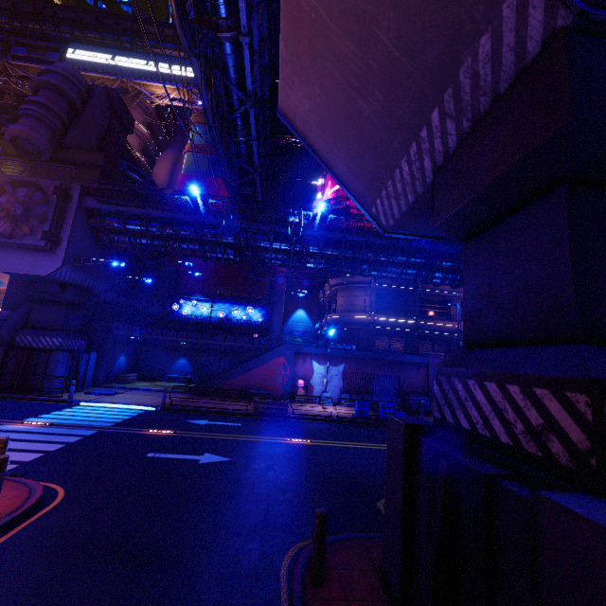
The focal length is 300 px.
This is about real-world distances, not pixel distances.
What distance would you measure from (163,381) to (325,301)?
23488mm

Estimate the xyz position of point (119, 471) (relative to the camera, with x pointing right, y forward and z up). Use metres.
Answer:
(-5.53, 9.15, -5.07)

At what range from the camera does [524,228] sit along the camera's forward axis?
13.5ft

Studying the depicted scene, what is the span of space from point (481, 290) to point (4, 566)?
9054 mm

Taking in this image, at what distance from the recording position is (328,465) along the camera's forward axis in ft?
36.9

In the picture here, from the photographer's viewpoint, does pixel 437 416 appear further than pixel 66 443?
No

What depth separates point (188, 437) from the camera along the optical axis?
13.2 meters

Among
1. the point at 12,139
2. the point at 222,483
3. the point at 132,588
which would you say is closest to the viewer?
the point at 132,588

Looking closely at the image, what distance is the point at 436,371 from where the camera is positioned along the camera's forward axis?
16.9 feet

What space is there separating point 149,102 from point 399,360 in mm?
54877

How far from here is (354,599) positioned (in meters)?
4.71

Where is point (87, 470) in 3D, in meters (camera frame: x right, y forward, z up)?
(-6.41, 9.02, -4.97)

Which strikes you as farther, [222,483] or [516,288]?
[222,483]

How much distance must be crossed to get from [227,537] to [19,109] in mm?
31132

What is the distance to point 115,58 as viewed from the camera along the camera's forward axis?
42.1 meters

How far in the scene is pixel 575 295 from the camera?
3.32m

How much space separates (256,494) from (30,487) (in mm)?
5458

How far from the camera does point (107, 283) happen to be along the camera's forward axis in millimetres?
23531

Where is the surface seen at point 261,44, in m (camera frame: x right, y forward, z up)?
(-1.96, 14.44, 12.29)

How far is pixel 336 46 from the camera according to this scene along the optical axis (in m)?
5.91

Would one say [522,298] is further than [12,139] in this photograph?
No

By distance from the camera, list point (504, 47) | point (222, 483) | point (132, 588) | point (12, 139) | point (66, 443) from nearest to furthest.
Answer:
point (504, 47) < point (132, 588) < point (222, 483) < point (66, 443) < point (12, 139)

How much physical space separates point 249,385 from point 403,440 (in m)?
21.5
